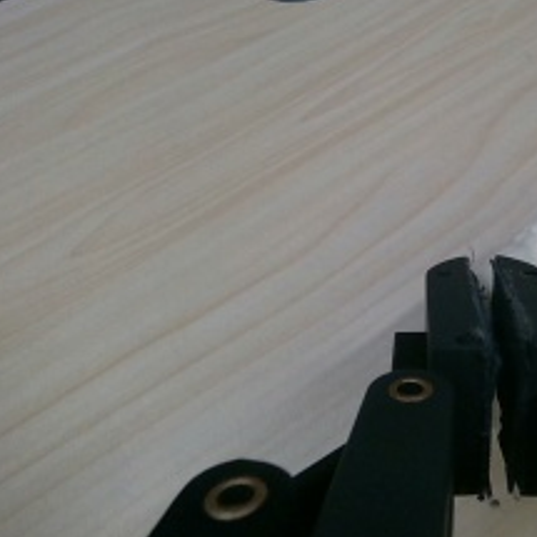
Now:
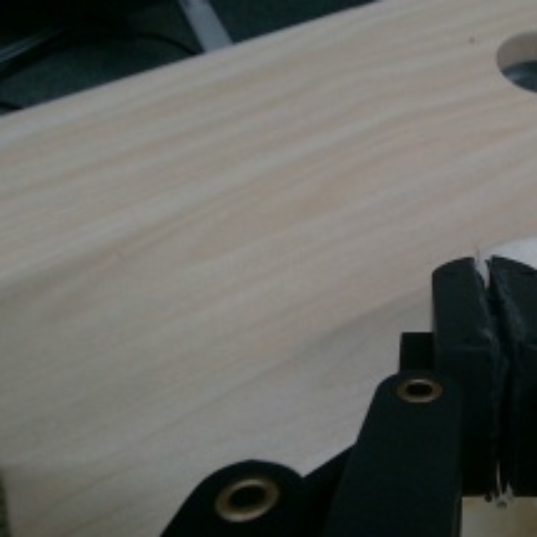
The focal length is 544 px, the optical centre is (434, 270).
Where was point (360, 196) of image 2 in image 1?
[117, 106]
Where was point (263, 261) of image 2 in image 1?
[22, 170]
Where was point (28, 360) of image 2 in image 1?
out of view
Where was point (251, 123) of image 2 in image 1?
[15, 64]
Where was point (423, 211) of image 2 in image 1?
[174, 109]
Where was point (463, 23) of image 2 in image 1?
out of view
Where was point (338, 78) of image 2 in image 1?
[102, 16]
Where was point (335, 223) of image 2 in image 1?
[92, 131]
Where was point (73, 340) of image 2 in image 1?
out of view
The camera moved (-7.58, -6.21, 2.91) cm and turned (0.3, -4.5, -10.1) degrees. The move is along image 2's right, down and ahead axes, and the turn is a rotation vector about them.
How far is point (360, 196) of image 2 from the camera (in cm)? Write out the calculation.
In image 1: (117, 106)
Lens distortion: small
Corrected for the turn = (117, 106) rotated by (-0.3, 4.5, 10.1) degrees = (204, 68)
Parallax in x = 204 - 360 = -156 px
Pixels from centre = 204 - 434 = -230 px
Depth = (focal length · move right - pixels from centre · move ahead) / parallax = (544 · (-7.58) - (-230) · 2.91) / (-156) = (-4123.52 - (-669.3)) / (-156) = -3454.22 / (-156) = 22.1 cm
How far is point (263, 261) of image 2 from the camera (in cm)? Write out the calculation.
In image 1: (22, 170)
Lens distortion: too large to triangulate
Depth by eye ≈ 19.8 cm
